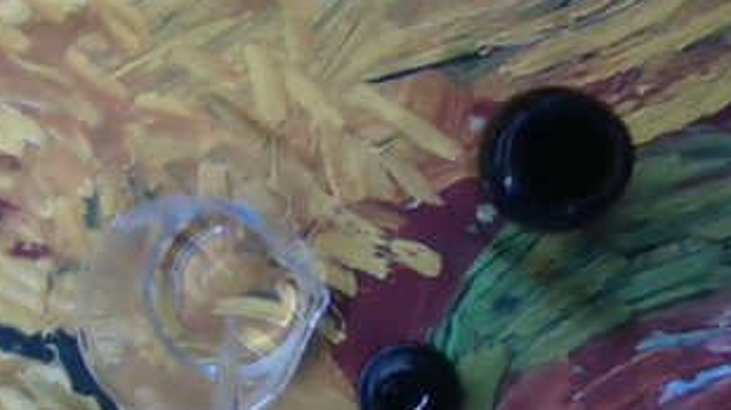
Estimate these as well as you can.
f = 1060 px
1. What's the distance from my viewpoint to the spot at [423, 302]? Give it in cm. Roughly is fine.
48 cm
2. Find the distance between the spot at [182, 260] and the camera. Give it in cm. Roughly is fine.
48 cm
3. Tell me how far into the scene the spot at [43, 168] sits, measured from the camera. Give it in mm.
481 mm
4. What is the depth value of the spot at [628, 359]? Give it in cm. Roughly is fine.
48 cm
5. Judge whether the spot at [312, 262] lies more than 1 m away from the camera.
no
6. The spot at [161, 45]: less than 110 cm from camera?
yes
